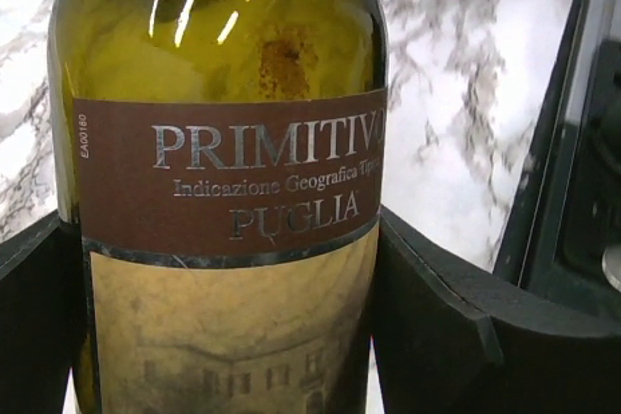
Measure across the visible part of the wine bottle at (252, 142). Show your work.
Physical size ≈ 6.4 cm
Edge pixels: (55, 142), (383, 142)
Size in the image = 383 − 55 = 328 px
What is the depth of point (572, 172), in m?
0.330
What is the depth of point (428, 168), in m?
0.334
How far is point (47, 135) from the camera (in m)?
0.343
